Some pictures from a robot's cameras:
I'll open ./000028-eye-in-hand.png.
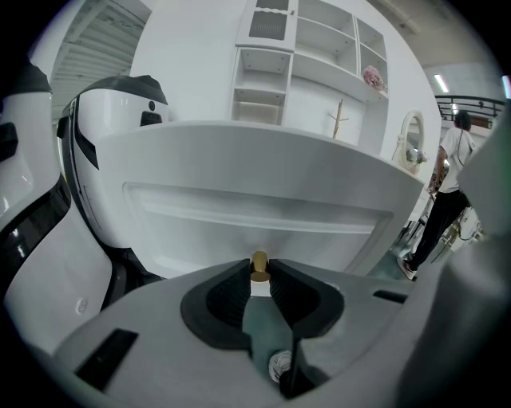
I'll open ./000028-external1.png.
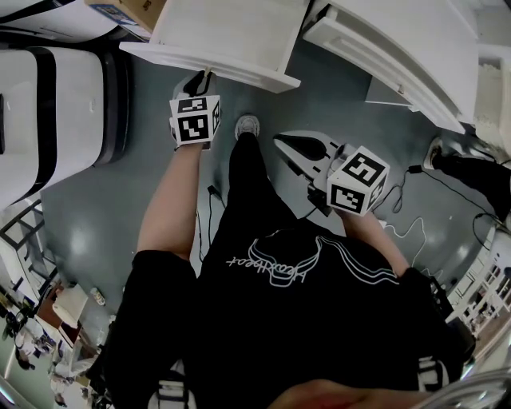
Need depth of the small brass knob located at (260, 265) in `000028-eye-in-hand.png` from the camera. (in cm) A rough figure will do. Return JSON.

{"result_cm": 11}

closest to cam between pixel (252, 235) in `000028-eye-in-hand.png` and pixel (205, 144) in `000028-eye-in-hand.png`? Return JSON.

{"result": "pixel (205, 144) in `000028-eye-in-hand.png`"}

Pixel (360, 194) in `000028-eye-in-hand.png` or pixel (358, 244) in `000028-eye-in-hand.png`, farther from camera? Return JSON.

{"result": "pixel (358, 244) in `000028-eye-in-hand.png`"}

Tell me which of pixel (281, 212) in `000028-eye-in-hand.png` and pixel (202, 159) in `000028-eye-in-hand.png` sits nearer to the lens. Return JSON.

{"result": "pixel (202, 159) in `000028-eye-in-hand.png`"}

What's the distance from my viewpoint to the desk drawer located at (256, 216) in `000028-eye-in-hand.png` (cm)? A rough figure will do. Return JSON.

{"result_cm": 12}

